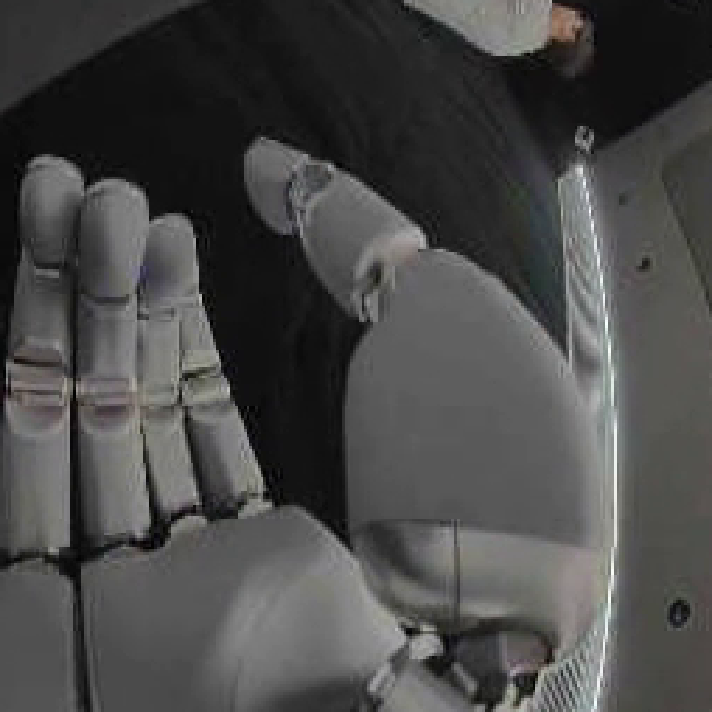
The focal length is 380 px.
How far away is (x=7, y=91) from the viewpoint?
0.17m

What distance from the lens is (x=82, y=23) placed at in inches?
7.73

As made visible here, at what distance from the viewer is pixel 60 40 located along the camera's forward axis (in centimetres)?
18.6

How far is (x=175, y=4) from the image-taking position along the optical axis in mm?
303

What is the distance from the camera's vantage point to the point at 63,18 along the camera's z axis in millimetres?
171
